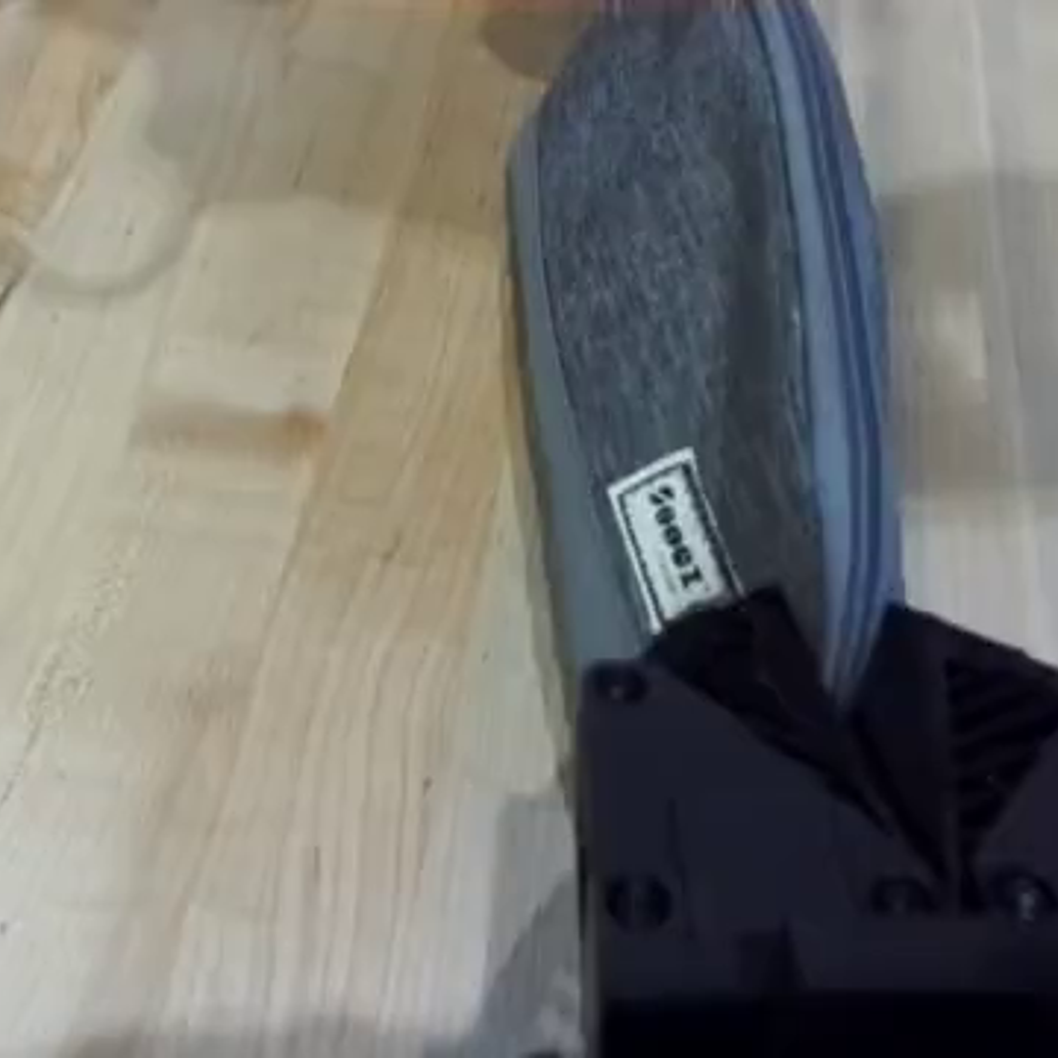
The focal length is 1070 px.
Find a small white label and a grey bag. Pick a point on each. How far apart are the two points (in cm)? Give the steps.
Small white label: at (665, 518), depth ~ 20.4 cm
Grey bag: at (692, 195), depth ~ 20.8 cm
Gap in the image plane ~ 6.3 cm
Depth gap = 20.8 - 20.4 = 0.4 cm
Distance = sqrt(gap in the image plane**2 + depth gap**2) = sqrt(6.3**2 + 0.4**2) = 6.3 cm
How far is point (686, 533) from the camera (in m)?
0.201
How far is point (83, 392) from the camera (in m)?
0.268
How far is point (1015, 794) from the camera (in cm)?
14.2
